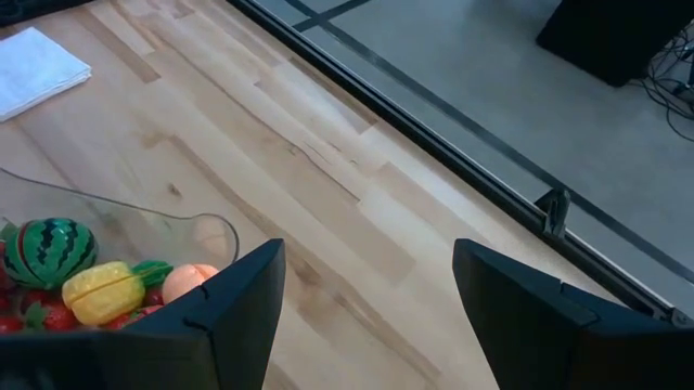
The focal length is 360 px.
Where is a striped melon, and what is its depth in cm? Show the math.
Position in the image: (51, 249)
Endpoints: (50, 219), (50, 288)
Apparent span = 288 - 219 = 69 px
True span ≈ 5.7 cm
Distance from the camera = focal length × true span / apparent span = 360 × 5.7 / 69 = 29.7 cm
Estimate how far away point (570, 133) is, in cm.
193.2
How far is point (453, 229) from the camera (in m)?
0.428
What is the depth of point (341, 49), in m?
2.016
